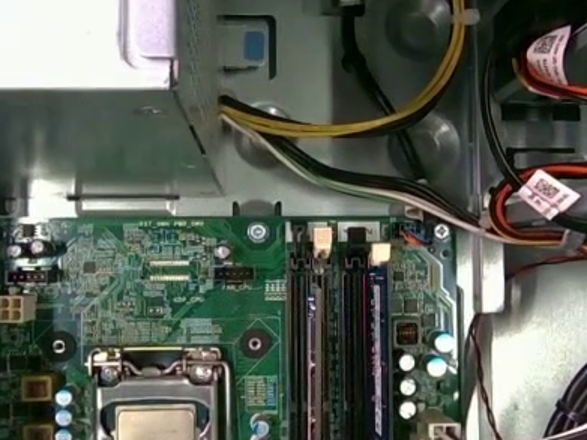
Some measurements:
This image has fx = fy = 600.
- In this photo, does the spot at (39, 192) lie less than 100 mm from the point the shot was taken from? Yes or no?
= No.
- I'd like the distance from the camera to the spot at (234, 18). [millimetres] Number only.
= 251
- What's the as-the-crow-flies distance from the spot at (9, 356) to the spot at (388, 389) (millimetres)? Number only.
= 144
